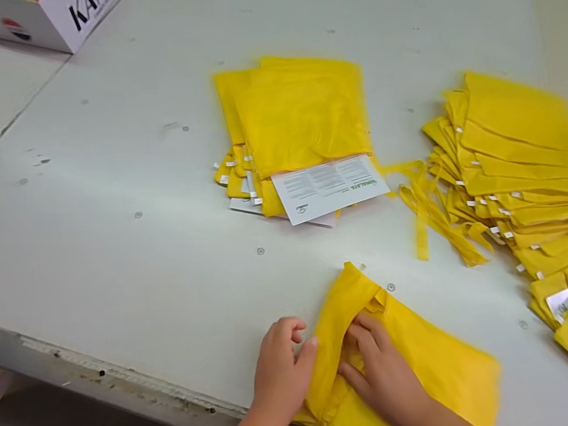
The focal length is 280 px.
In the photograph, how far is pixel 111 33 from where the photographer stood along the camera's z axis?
778 millimetres

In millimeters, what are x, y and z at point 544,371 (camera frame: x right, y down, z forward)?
(445, 270, 478)

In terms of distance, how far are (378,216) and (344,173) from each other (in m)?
0.110

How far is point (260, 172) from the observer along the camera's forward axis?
1.829 ft

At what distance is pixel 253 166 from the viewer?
0.568 meters

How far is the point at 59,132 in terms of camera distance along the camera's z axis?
0.618 metres

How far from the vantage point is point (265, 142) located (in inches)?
23.14

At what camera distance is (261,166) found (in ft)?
1.844

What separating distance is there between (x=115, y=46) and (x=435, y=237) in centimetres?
94.4

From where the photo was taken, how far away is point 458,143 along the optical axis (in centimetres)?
60.9

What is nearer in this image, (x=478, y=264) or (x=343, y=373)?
(x=343, y=373)

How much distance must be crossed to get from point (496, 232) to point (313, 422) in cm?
46.5

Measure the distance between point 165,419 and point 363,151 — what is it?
580mm

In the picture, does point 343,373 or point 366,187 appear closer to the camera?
point 343,373

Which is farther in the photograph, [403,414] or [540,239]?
[540,239]

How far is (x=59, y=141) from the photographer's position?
2.002 feet

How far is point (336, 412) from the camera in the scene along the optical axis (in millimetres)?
381

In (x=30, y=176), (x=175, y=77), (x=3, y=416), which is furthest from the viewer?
(x=3, y=416)

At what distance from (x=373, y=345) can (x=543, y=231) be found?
1.413 feet

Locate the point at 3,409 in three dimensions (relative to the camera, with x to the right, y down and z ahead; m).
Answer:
(-1.189, 0.833, 1.216)

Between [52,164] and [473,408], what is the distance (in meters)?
0.866

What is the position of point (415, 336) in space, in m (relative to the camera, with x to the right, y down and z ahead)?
(0.198, 0.185, 0.423)

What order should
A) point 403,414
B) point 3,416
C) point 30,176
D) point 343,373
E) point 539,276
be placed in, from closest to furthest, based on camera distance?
point 403,414 < point 343,373 < point 539,276 < point 30,176 < point 3,416
